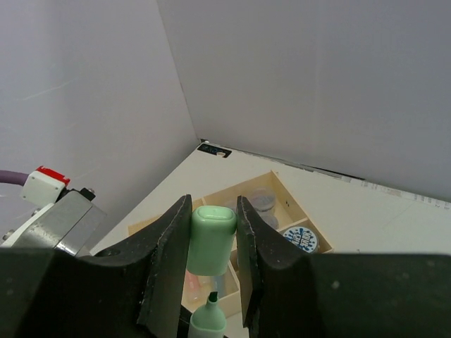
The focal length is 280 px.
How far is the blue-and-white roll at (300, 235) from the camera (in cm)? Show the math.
Actual size: about 6.0 cm
Edge pixels: (288, 227), (318, 247)
Apparent size = sqrt((318 - 288)^2 + (247 - 227)^2) = 36 px
Depth = focal length * actual size / apparent size = 280 * 6.0 / 36 = 46.7 cm
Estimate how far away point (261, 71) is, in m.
0.62
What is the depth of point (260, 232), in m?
0.10
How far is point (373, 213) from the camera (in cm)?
56.9
